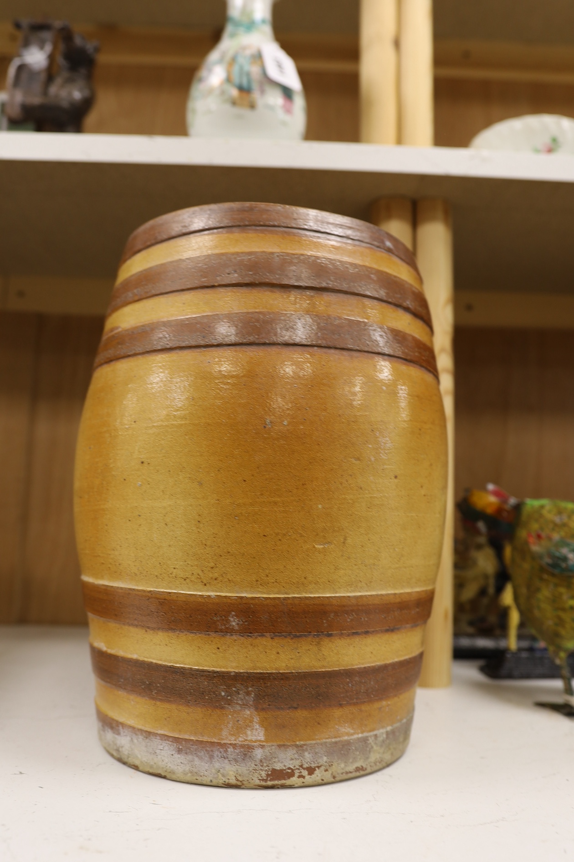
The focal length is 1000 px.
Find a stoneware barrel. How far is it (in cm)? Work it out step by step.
Position in the image: (260, 496)
Edge pixels: (251, 785), (273, 208)
Size in the image = √((273 - 251)² + (785 - 208)²) = 577 px
Actual size ≈ 34.9 cm
Distance = focal length × actual size / size in the image = 1000 × 34.9 / 577 = 60.5 cm
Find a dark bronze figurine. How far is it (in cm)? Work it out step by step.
Position in the image: (50, 82)
Edge pixels: (47, 131), (54, 21)
Size in the image = √((54 - 47)² + (131 - 21)²) = 110 px
Actual size ≈ 10.4 cm
Distance = focal length × actual size / size in the image = 1000 × 10.4 / 110 = 94.5 cm
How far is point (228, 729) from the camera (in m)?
0.588
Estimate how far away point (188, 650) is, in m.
0.591
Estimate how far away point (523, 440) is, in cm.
112.2
